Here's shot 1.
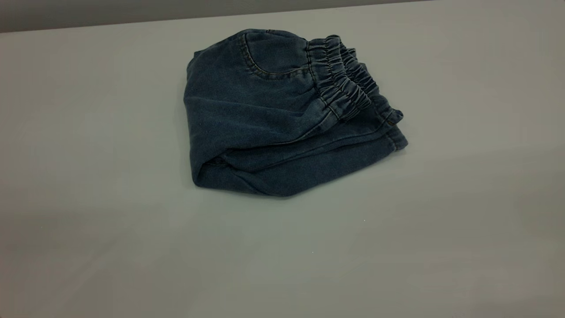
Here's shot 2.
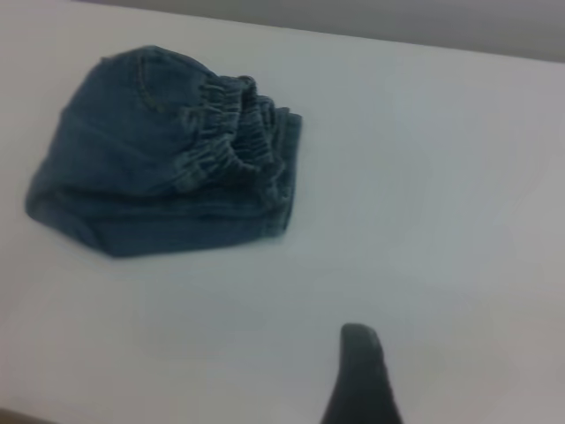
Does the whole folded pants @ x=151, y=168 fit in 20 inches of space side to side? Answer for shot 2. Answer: Yes.
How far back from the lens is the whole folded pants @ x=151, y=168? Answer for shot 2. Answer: 20.9 inches.
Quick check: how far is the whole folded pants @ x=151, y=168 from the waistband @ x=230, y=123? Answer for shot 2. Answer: 3.5 inches.
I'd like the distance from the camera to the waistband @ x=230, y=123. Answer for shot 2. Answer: 21.3 inches.
